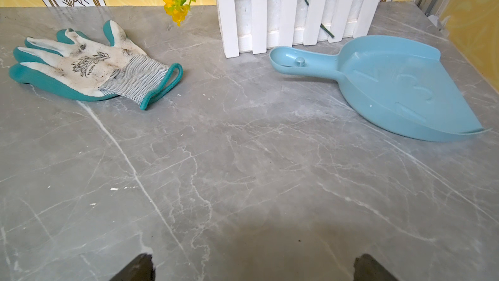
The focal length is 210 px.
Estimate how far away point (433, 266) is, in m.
0.144
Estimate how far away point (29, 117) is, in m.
0.235
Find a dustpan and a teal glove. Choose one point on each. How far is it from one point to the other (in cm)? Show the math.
Dustpan: pixel (396, 84), depth ~ 23.7 cm
Teal glove: pixel (76, 68), depth ~ 26.0 cm
Difference across the image ~ 37.3 cm
Depth difference = 26.0 - 23.7 = 2.3 cm
Distance = sqrt(difference across the image**2 + depth difference**2) = sqrt(37.3**2 + 2.3**2) = 37.4 cm
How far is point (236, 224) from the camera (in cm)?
16.2
